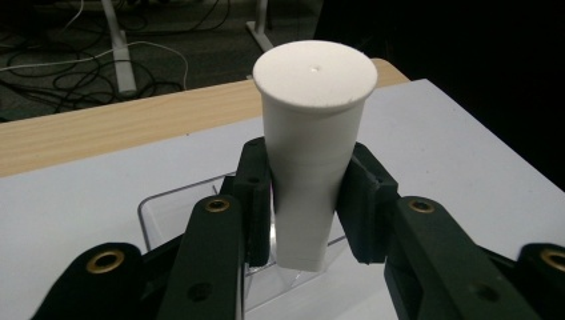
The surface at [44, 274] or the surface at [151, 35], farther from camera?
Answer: the surface at [151, 35]
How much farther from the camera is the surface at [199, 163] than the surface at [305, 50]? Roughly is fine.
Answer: about 22 cm
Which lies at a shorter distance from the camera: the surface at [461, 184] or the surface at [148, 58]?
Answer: the surface at [461, 184]
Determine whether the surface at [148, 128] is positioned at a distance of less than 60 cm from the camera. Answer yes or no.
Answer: yes
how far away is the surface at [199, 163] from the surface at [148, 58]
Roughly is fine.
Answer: about 133 cm
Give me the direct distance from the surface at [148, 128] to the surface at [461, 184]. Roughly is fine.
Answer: about 38 cm
